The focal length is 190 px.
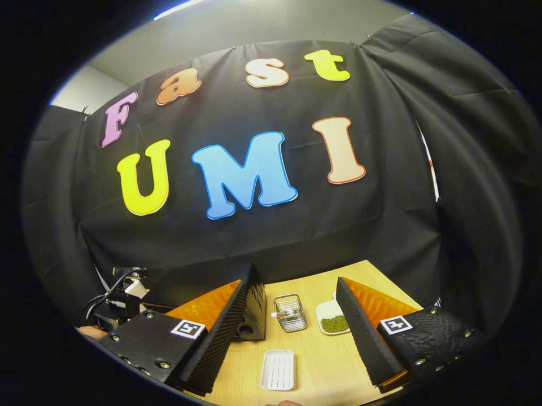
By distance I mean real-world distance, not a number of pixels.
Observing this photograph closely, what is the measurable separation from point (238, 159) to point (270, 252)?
42.1 cm

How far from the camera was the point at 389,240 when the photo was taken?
62.9 centimetres

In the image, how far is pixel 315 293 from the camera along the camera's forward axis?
0.54 meters

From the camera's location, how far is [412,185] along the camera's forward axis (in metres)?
0.59

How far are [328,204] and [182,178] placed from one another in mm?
584

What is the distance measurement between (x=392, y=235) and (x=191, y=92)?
1129mm

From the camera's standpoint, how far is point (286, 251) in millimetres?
679

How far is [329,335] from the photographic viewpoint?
13.03 inches

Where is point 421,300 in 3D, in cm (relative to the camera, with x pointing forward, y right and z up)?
(48.7, 68.2, -51.6)

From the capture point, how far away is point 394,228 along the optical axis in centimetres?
62.4

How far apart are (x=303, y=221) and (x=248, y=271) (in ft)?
0.98

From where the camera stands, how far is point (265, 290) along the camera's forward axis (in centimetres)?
63.7

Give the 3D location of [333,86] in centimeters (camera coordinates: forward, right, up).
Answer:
(61.7, 26.7, 60.3)

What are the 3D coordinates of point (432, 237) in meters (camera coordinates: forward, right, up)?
(0.534, 0.694, -0.168)

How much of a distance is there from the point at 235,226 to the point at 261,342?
1.555 feet

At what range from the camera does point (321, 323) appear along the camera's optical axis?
1.233ft

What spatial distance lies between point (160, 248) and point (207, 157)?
48.0 centimetres

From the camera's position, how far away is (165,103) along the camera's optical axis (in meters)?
0.59
